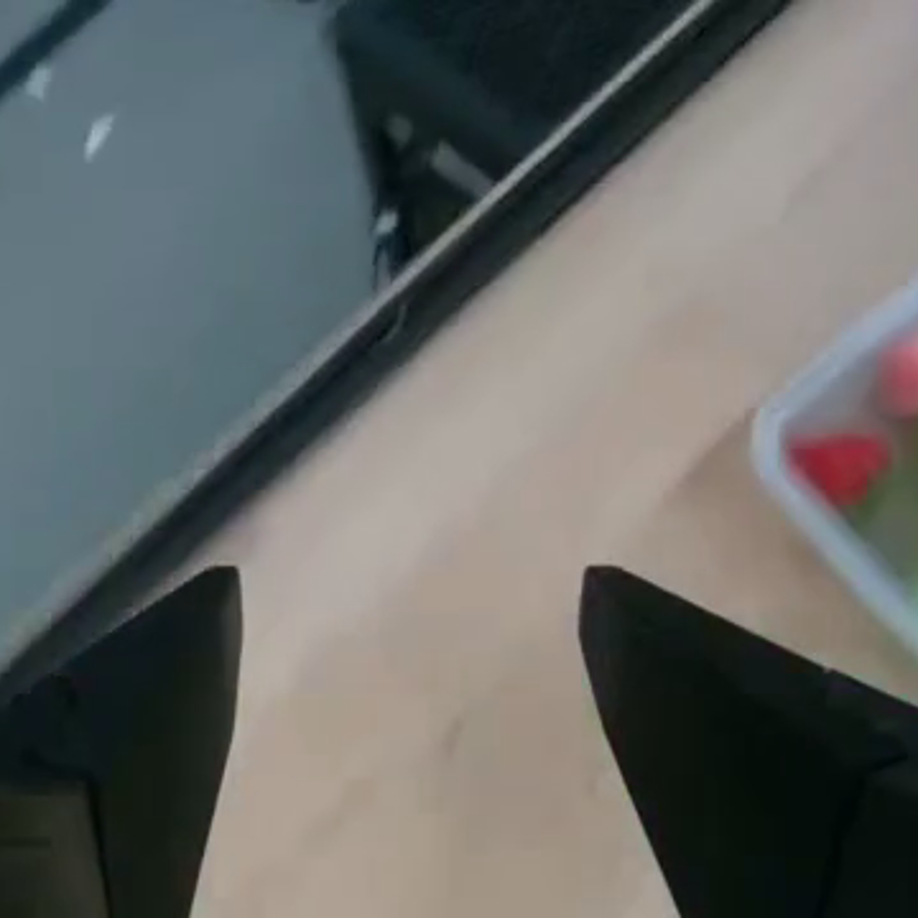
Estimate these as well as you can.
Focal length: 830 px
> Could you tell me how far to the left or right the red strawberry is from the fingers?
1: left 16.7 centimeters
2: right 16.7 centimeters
2: right 16.7 centimeters
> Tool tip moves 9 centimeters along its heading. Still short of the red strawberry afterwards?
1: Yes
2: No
1: Yes
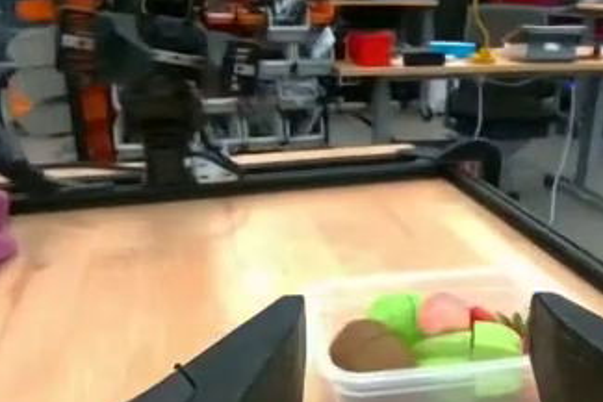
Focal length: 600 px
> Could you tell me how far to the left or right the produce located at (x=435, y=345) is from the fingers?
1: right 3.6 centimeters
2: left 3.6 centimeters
1: right 3.6 centimeters
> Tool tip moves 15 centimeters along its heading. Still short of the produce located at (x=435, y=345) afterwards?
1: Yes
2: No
1: Yes
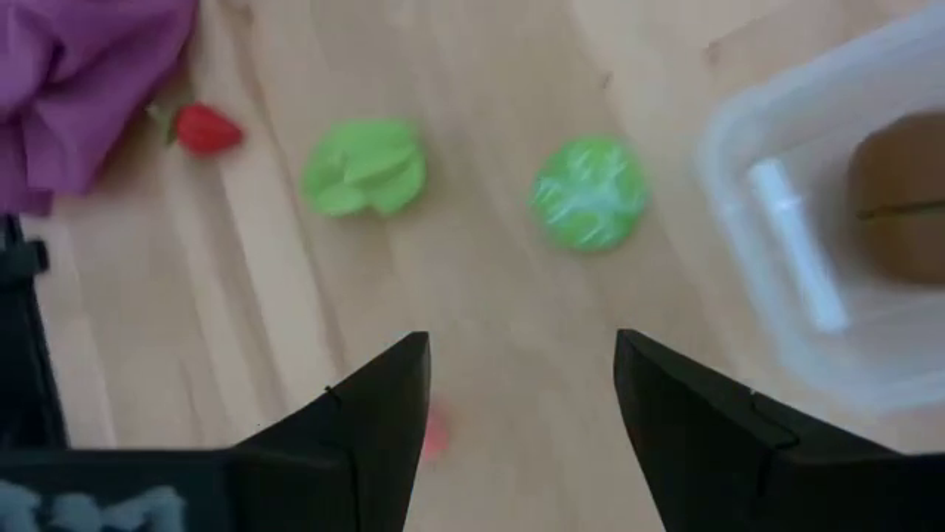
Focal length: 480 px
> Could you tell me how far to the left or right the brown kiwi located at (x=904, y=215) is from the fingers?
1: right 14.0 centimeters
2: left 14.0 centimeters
1: right 14.0 centimeters
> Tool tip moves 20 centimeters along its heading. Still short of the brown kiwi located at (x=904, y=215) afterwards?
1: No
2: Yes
1: No
